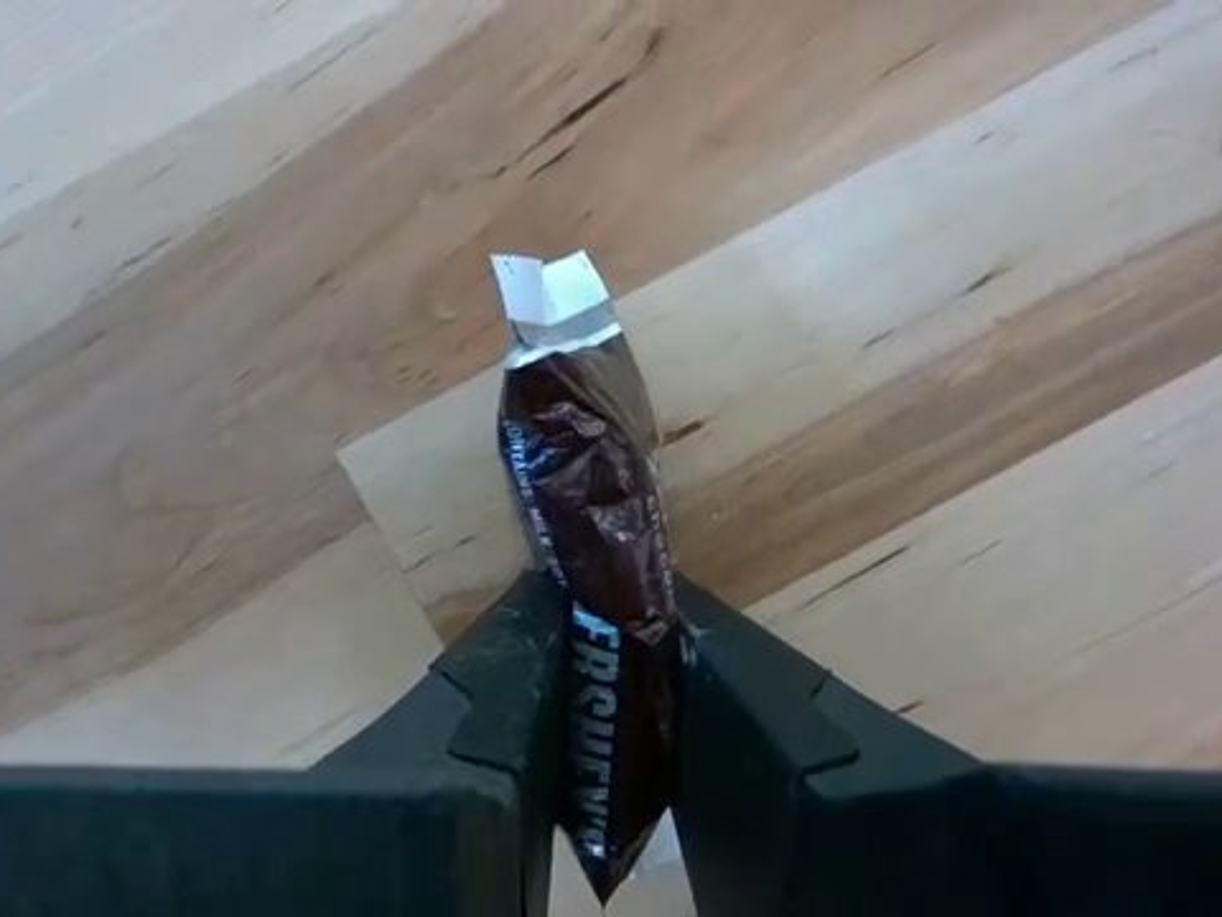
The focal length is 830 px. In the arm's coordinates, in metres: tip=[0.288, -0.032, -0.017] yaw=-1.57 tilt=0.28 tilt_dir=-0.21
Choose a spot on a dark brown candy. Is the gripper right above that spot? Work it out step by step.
Dark brown candy: at (584, 485)
Spot straight below the gripper: (619, 609)
Gap right in the picture ~ -0.008 m
Gap up in the picture ~ 0.018 m
Picture right, in the arm's axes = (cos(yaw), sin(yaw)) = (cos(-1.57), sin(-1.57)) = (0.001, -1.000)
Picture up, in the arm's axes = (-sin(yaw), cos(yaw)) = (1.000, 0.001)
Move = gap right * picture right + gap up * picture up = -0.008 * (0.001, -1.000) + 0.018 * (1.000, 0.001) = (0.018, 0.008) m
New position = tip + move = (0.288, -0.032) + (0.018, 0.008) = (0.306, -0.024) m
Length of the move = sqrt(0.018**2 + 0.008**2) = 0.01970 m
Lined up (within 0.02 m)? 0.01970 < 0.02, so yes
